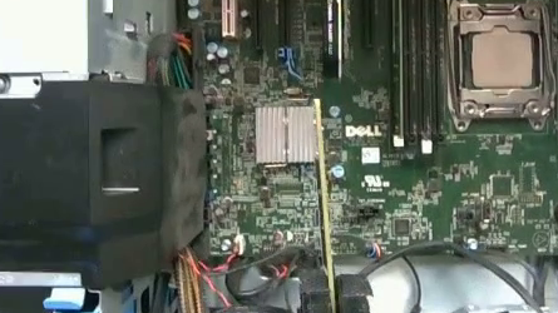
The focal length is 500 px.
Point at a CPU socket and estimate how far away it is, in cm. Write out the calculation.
Location: (499, 43)
Endpoints: (500, 4), (501, 118)
Apparent span = √((501 − 500)² + (118 − 4)²) = 114 px
Actual span ≈ 8.3 cm
Distance from the camera = focal length × actual span / apparent span = 500 × 8.3 / 114 = 36.4 cm
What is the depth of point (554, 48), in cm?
36.5
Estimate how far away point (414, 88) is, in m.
0.366
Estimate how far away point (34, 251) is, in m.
0.236
